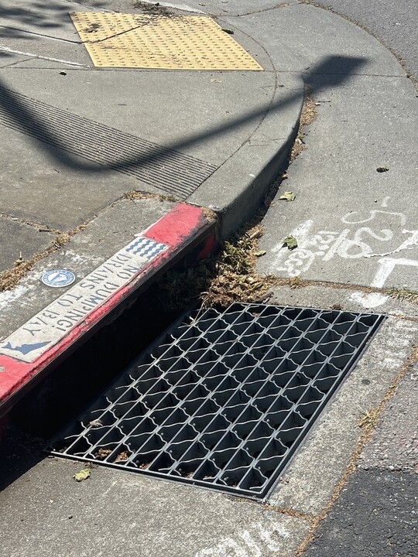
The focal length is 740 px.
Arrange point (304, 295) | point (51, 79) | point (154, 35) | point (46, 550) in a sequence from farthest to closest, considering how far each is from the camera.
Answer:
1. point (154, 35)
2. point (51, 79)
3. point (304, 295)
4. point (46, 550)

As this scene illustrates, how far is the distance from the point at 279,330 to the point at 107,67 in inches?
132

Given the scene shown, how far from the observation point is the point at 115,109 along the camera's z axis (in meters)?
5.49

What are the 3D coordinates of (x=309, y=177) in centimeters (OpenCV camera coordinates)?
(69, -70, 512)

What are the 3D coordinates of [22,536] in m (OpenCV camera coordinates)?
(-0.68, 0.94, 2.69)

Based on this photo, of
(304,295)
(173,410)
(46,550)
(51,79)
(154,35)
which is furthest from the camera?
(154,35)

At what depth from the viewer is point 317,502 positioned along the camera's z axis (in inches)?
105

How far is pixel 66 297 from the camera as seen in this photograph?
3.59m

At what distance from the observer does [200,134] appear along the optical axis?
17.1 ft

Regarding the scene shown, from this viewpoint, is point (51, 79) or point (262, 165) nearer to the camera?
point (262, 165)

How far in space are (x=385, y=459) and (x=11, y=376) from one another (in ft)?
5.09

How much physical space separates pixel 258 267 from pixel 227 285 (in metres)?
0.25

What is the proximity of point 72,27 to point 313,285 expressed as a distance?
4.39 m

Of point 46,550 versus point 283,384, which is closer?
point 46,550

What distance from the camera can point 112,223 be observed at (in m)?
4.18

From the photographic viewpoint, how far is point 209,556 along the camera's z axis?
8.14 ft

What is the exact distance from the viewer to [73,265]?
3.83 meters

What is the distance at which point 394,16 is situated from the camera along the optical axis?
788 cm

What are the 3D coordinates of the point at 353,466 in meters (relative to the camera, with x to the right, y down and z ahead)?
(0.55, 0.71, 2.80)

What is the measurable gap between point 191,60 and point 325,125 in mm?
1497

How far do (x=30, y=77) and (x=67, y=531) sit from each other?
4186 millimetres

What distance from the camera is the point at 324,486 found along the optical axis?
8.96ft

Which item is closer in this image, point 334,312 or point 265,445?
point 265,445
